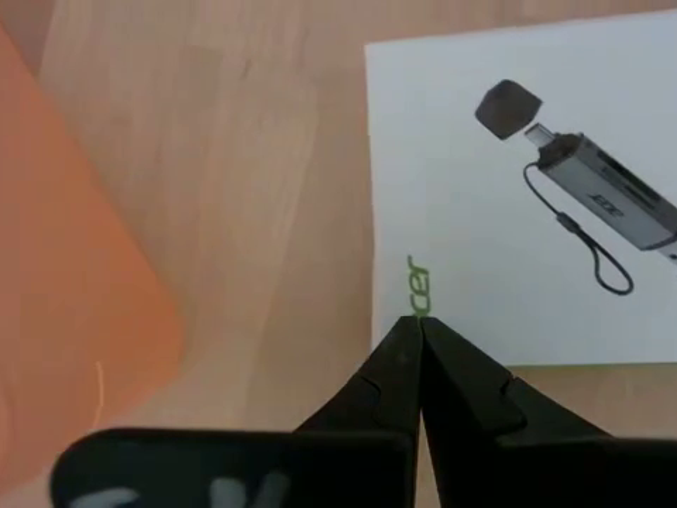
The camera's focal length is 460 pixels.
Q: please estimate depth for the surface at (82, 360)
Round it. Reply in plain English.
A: Seen from the camera, the surface at (82, 360) lies at a depth of 14 cm.
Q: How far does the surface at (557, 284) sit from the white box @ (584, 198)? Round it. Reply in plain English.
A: The surface at (557, 284) lies at a distance from the white box @ (584, 198) of about 2 cm.
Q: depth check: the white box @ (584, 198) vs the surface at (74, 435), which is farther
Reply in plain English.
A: Of the pair the white box @ (584, 198) and the surface at (74, 435), the one farther out is the surface at (74, 435).
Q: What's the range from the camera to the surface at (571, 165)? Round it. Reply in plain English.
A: From where the picture was taken, the surface at (571, 165) is about 10 cm away.
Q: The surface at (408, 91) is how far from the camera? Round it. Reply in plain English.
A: The z-distance from the camera to the surface at (408, 91) is 11 cm.
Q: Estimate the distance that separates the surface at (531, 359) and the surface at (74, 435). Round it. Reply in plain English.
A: The surface at (74, 435) lies at a distance from the surface at (531, 359) of about 13 cm.
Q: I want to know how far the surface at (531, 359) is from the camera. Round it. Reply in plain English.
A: The scene depth at the surface at (531, 359) is 10 cm.
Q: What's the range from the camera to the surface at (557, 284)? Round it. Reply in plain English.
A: From where the picture was taken, the surface at (557, 284) is about 10 cm away.
